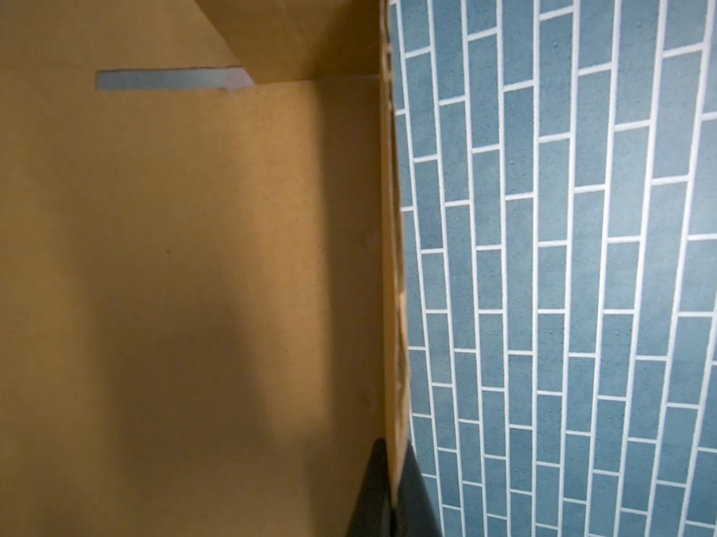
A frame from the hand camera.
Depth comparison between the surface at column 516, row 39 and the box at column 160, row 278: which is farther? The surface at column 516, row 39, it's more distant.
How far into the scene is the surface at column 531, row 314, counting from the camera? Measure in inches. About 16.5 in.
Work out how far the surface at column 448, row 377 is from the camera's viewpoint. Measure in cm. The depth is 49.3 cm.
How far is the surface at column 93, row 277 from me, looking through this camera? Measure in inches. The camera is 4.8 in from the surface at column 93, row 277.
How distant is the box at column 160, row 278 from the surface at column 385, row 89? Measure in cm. About 10.0 cm apart.
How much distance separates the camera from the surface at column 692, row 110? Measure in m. Roughly 0.306 m.
